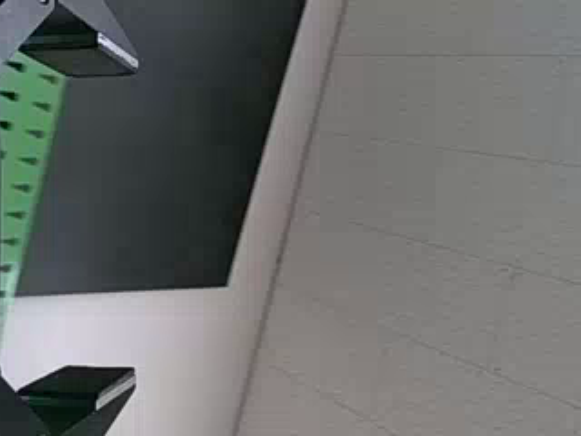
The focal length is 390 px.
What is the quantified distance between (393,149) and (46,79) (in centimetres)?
93.9

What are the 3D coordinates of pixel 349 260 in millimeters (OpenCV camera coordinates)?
(203, 146, 1323)

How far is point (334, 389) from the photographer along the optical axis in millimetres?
1297

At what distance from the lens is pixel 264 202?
1.363m

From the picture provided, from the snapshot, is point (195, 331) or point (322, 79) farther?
point (322, 79)

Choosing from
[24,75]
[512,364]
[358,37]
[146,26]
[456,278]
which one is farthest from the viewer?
[358,37]

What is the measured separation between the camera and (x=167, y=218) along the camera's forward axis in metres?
1.064

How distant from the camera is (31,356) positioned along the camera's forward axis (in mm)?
906

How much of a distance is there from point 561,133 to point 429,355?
723 mm

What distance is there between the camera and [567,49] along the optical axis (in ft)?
3.262

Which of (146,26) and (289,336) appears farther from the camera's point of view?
(289,336)

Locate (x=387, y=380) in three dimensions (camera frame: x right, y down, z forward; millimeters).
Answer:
(303, 507, 1190)

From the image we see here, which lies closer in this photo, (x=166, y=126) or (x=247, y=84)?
(x=166, y=126)

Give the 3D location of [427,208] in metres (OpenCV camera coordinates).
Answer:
(0.425, -0.031, 1.180)

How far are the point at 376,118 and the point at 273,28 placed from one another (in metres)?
0.437

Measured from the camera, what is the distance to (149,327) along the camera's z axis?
3.688ft

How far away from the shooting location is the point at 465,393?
1.050 meters

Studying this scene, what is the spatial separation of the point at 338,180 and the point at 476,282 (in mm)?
572

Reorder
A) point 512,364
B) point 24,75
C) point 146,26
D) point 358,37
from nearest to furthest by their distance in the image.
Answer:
1. point 24,75
2. point 146,26
3. point 512,364
4. point 358,37

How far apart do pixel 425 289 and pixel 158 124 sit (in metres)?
0.867

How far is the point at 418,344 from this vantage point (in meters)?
1.147

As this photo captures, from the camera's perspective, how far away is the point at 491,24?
112.6 centimetres

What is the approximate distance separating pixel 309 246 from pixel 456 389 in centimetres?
66.3
